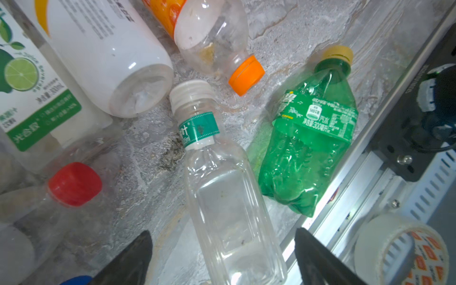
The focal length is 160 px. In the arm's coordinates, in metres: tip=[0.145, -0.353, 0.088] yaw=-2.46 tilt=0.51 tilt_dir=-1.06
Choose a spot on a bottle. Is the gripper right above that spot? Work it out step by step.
Bottle: pixel (317, 116)
Where the gripper would land: (218, 223)
Offset right in the image ≈ 0.091 m
Offset up in the image ≈ 0.080 m
Image right, in the arm's axes = (cos(yaw), sin(yaw)) = (cos(-2.46), sin(-2.46)) = (-0.777, -0.630)
Image up, in the arm's axes = (-sin(yaw), cos(yaw)) = (0.630, -0.777)
Move = offset right × image right + offset up × image up = 0.091 × (-0.777, -0.630) + 0.080 × (0.630, -0.777) = (-0.020, -0.119) m
New position = tip + move = (0.145, -0.353) + (-0.020, -0.119) = (0.125, -0.472) m
Length of the move = √((-0.020)² + (-0.119)²) = 0.121 m
Lined up (within 0.02 m)? 0.121 ≥ 0.02, so no
